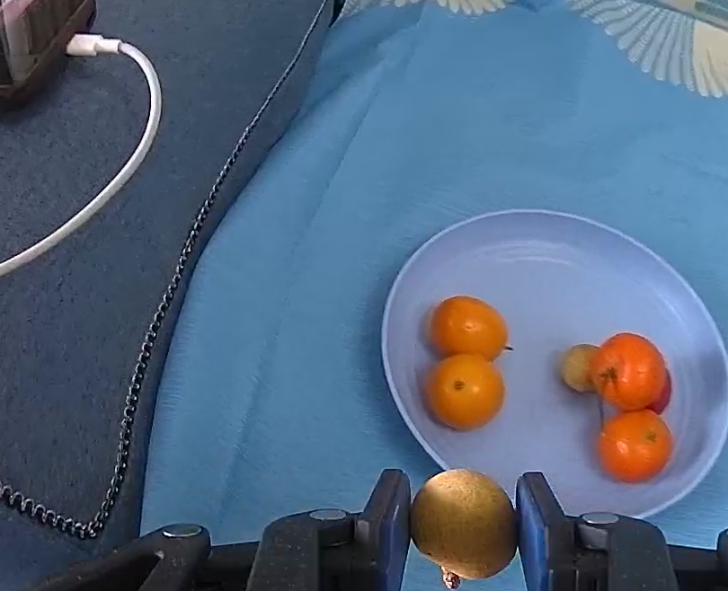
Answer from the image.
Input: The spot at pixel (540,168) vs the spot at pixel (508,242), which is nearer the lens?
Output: The spot at pixel (508,242)
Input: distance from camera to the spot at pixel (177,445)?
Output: Approximately 27.3 centimetres
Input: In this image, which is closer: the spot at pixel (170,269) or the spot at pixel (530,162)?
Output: The spot at pixel (170,269)
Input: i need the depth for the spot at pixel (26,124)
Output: Approximately 23.6 centimetres
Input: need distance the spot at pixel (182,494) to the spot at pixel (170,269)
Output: Approximately 11.6 centimetres
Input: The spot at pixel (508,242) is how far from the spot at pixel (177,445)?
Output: Approximately 21.9 centimetres
